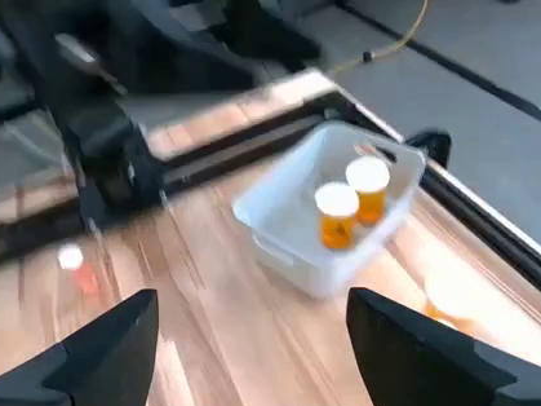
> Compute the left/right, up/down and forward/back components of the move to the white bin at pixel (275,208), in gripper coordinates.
2.4 in to the right, 3.9 in down, 15.9 in forward.
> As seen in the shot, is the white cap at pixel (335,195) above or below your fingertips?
Above.
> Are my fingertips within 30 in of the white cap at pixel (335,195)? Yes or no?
Yes.
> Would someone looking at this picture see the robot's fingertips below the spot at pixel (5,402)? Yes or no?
No.
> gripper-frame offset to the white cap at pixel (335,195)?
4.6 in to the right, 2.7 in down, 13.9 in forward.
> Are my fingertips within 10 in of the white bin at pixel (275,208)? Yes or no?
No.
